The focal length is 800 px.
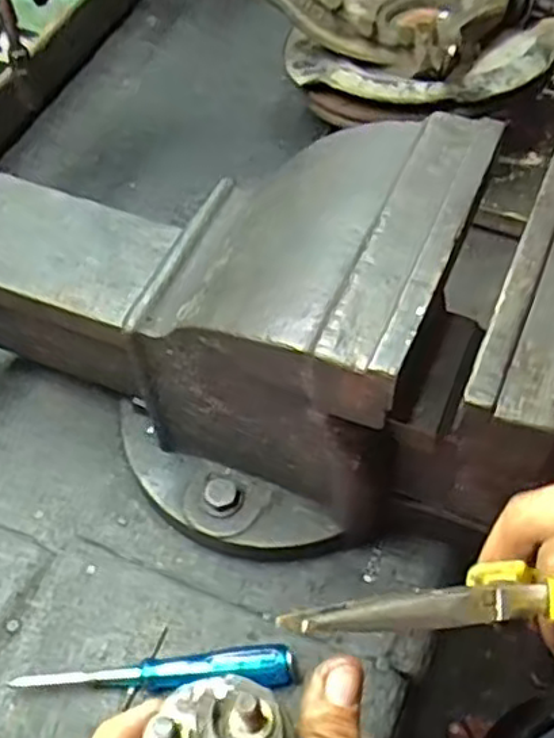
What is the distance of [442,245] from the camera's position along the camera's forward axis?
0.42 meters

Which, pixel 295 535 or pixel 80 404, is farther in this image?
pixel 80 404

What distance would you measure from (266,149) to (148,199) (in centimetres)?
13.8

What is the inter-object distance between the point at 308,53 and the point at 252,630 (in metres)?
0.56

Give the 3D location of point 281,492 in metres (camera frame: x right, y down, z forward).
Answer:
(0.003, 0.095, 0.610)

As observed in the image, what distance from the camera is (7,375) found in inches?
28.79

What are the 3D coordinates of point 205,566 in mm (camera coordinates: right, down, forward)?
(-56, 153, 612)

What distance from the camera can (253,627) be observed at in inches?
23.03

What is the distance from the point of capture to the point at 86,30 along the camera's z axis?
98.2 cm

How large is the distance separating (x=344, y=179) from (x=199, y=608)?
1.081 ft

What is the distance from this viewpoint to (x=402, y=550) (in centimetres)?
61.1

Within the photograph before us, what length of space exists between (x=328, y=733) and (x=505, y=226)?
0.64m

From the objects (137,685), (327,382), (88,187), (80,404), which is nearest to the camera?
(327,382)

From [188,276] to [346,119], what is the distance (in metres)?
0.32

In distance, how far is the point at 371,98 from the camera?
2.410 ft

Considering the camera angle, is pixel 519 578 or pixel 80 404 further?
pixel 80 404

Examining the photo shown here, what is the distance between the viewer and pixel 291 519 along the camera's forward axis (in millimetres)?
600

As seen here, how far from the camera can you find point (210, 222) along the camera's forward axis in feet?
1.83

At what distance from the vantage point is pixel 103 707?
0.55 m

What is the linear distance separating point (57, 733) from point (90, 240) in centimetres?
35.5

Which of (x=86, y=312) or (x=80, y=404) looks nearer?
(x=86, y=312)

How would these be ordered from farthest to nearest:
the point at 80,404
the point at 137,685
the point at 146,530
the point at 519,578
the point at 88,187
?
the point at 88,187
the point at 80,404
the point at 146,530
the point at 137,685
the point at 519,578

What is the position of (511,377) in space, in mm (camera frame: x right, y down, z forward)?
(113, 4, 380)
